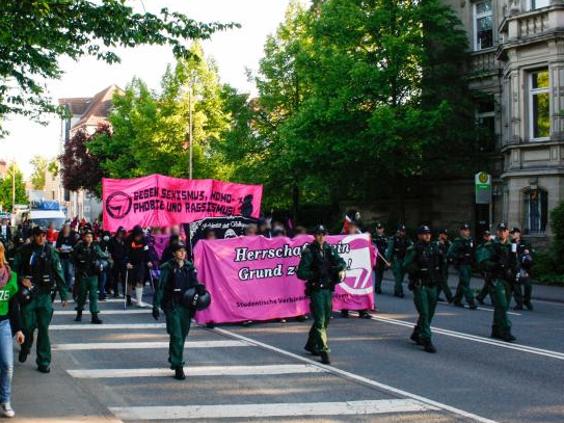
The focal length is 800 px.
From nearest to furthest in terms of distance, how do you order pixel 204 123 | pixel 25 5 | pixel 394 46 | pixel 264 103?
pixel 25 5 → pixel 394 46 → pixel 264 103 → pixel 204 123

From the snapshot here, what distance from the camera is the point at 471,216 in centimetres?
3511

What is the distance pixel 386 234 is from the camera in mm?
35423

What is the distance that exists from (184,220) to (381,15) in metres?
17.0

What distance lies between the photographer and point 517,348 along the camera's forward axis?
12.2m

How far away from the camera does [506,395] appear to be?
8.92m

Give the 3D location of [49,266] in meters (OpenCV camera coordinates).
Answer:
(-3.12, 0.74, 10.57)

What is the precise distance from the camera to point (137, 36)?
12.1m

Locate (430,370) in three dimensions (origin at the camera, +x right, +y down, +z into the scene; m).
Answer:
(1.89, 2.03, 10.38)

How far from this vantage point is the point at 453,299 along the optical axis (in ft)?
62.8

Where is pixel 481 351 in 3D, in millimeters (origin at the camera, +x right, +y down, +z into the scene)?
(2889, 2036, 11875)

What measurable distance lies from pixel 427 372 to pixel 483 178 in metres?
16.5

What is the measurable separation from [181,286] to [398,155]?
927 inches

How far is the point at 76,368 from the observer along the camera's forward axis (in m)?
10.3

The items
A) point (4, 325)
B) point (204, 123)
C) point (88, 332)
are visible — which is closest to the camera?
point (4, 325)

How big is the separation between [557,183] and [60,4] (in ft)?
67.0

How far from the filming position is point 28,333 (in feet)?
34.7

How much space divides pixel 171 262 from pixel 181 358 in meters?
1.23

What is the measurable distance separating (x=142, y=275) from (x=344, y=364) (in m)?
8.26

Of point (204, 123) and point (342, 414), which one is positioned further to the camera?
point (204, 123)

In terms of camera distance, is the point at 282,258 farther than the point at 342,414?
Yes

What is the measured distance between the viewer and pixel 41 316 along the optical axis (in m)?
10.3

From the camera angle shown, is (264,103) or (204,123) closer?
(264,103)
